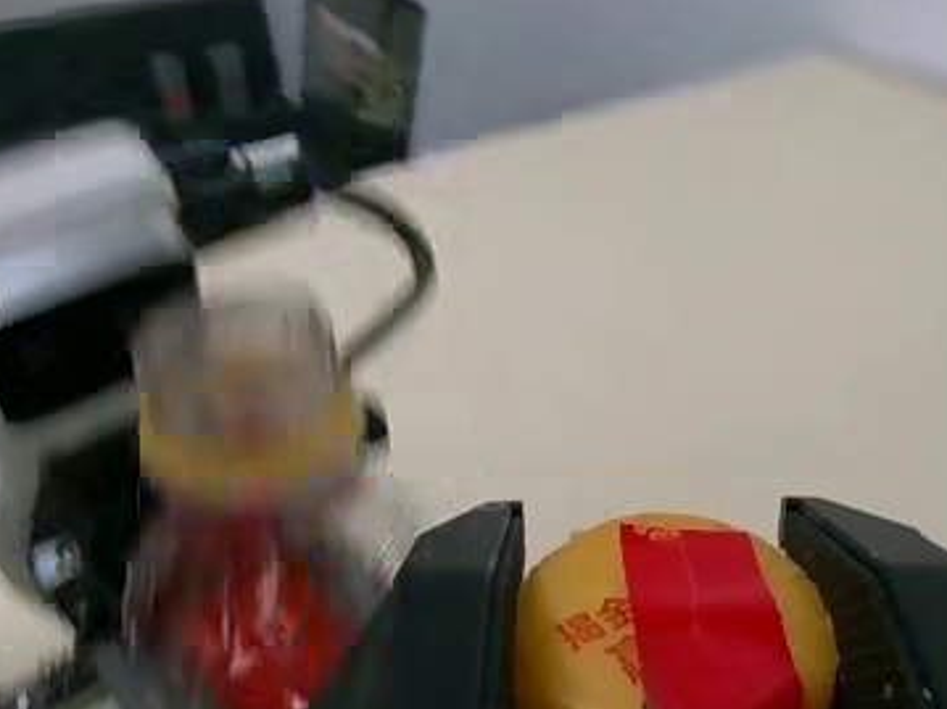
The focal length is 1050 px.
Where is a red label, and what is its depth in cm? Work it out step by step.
Location: (724, 683)
Opposite edges: (648, 700), (800, 687)
Apparent size = sqrt((800 - 648)^2 + (700 - 687)^2) = 153 px
Physical size: about 1.1 cm
Depth = focal length * physical size / apparent size = 1050 * 1.1 / 153 = 7.5 cm
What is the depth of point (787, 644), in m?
0.08
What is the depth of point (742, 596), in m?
0.08
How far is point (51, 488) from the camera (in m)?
0.20
